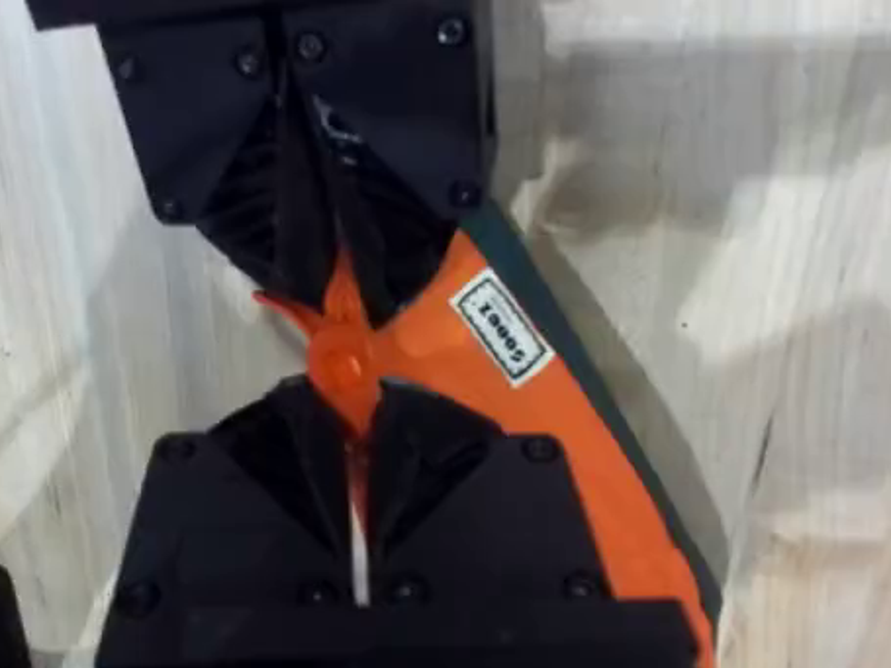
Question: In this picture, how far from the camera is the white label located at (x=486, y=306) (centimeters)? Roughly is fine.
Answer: 23 centimeters

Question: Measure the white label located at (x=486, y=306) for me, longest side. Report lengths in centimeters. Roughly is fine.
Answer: 4 centimeters

